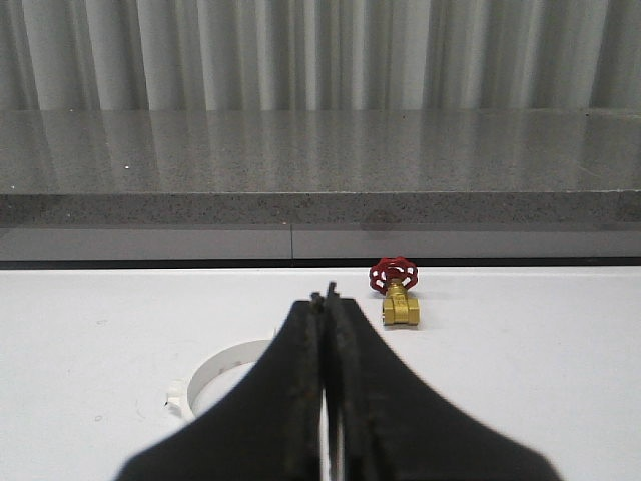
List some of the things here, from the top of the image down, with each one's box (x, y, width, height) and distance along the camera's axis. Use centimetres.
- brass valve with red handle: [370, 257, 50, 69], 52.3 cm
- white plastic ring: [167, 340, 103, 81], 38.6 cm

